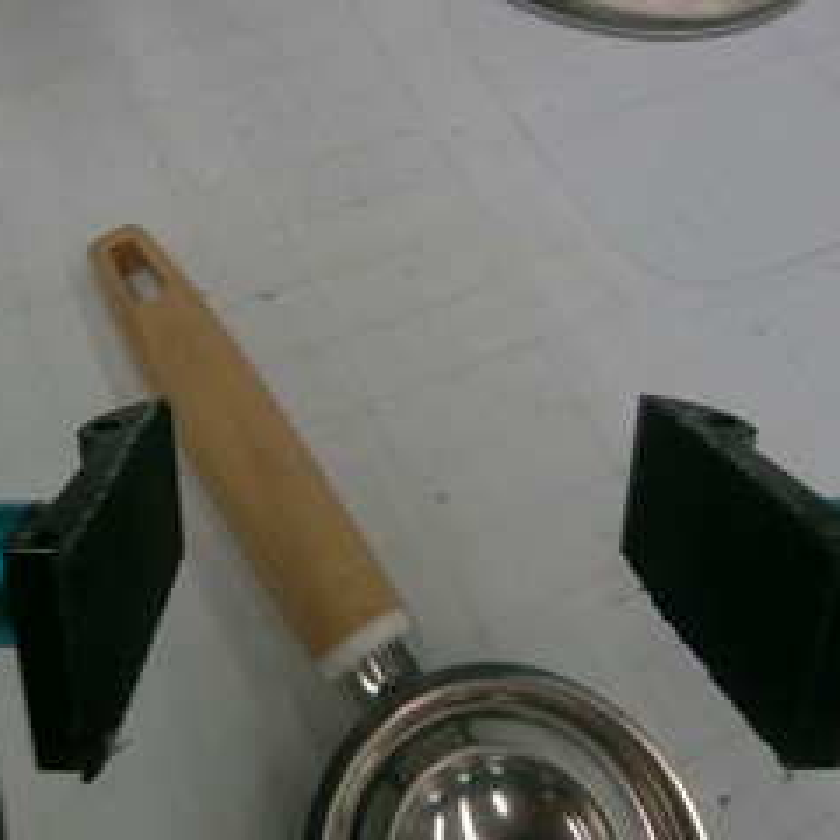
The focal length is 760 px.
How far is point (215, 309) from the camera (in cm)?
19.6
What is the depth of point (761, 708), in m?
0.077
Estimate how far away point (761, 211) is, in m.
0.214
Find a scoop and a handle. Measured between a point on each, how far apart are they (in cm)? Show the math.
Scoop: pixel (488, 754), depth ≈ 14.3 cm
Handle: pixel (313, 561), depth ≈ 14.8 cm
Offset across the image ≈ 4.9 cm
Depth offset = 14.8 - 14.3 = 0.5 cm
Total distance = √(offset across the image² + depth offset²) = √(4.9² + 0.5²) = 4.9 cm
